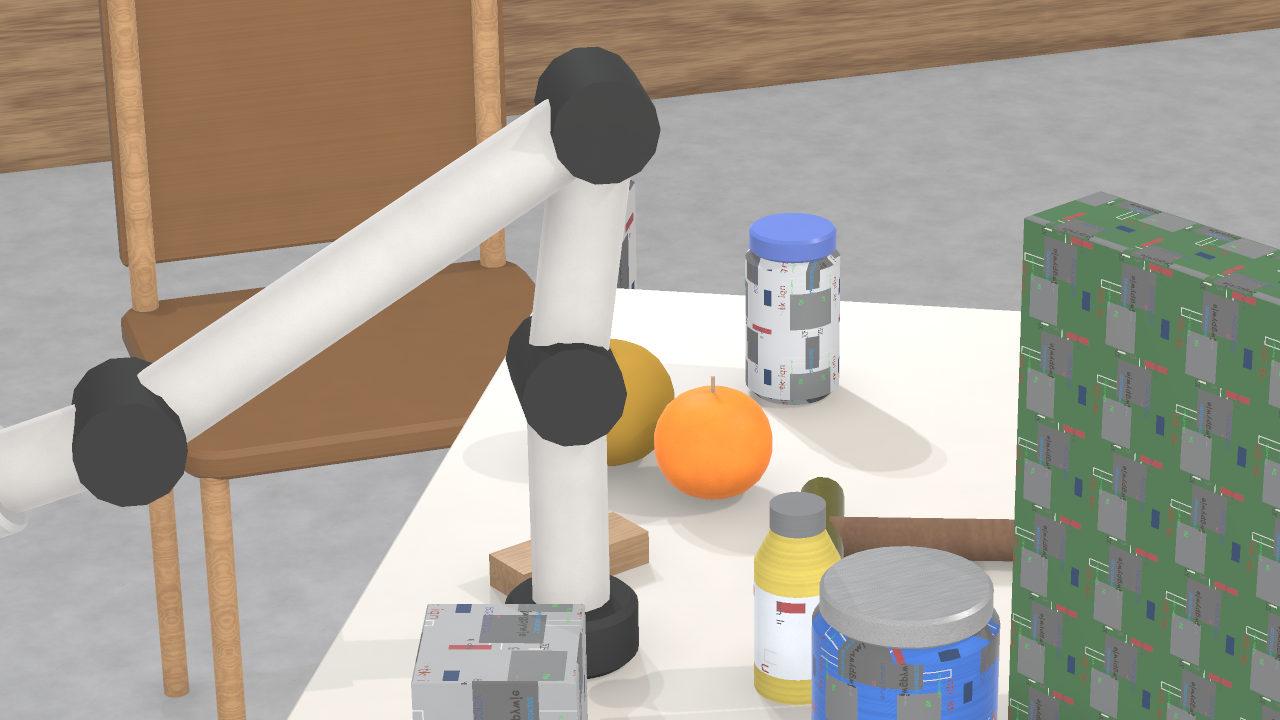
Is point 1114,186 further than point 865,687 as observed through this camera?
Yes

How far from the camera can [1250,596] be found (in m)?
1.531

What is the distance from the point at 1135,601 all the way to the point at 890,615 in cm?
16.8

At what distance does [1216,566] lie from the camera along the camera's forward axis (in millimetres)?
1543

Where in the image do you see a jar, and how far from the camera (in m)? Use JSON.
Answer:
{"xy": [792, 308], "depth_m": 2.049}

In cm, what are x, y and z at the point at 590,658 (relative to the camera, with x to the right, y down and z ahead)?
(-2.7, 16.1, 173.3)

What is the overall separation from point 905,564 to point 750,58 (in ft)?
13.205

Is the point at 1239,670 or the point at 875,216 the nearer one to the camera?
the point at 1239,670

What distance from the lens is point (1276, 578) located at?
151.5cm

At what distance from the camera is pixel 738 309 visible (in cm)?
223.6

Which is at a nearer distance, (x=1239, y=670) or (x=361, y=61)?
(x=1239, y=670)

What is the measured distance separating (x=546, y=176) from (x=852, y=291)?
303.6 centimetres

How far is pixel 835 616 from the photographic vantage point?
58.98 inches

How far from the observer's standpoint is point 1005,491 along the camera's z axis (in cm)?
195.5

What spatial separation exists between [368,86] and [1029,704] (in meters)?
1.827

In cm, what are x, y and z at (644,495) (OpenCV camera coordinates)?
(0.3, 8.3, 195.8)

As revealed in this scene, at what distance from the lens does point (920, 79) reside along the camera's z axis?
5562 millimetres

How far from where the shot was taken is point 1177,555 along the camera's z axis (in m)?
1.561
